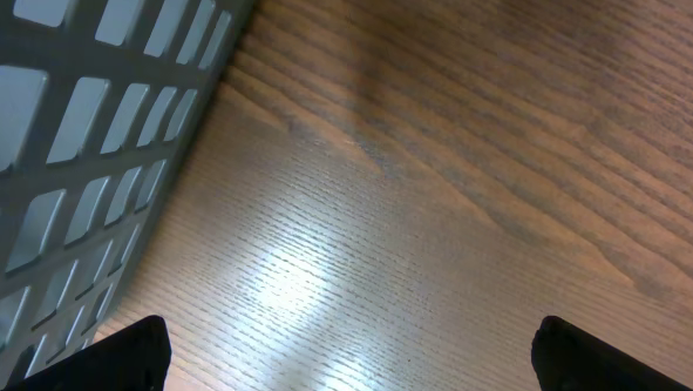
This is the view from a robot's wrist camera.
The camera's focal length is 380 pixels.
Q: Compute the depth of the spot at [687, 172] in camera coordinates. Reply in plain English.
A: From where the picture was taken, the spot at [687, 172] is about 8.1 inches away.
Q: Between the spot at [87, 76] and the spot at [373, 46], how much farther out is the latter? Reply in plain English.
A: Taking the spot at [87, 76] as the reference, the spot at [373, 46] is farther away by 4.3 inches.
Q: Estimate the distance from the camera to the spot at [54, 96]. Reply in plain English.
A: The spot at [54, 96] lies at roughly 3.6 inches from the camera.
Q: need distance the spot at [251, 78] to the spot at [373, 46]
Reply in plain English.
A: The vector from the spot at [251, 78] to the spot at [373, 46] has a length of 2.8 inches.
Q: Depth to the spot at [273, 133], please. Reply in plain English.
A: The spot at [273, 133] has a depth from the camera of 8.8 inches.
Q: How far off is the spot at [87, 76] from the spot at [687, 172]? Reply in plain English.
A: The segment joining the spot at [687, 172] and the spot at [87, 76] has a length of 10.8 inches.
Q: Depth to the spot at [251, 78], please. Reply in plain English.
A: The spot at [251, 78] has a depth from the camera of 8.6 inches.
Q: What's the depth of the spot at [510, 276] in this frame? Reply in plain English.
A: The spot at [510, 276] is at a depth of 8.8 inches.
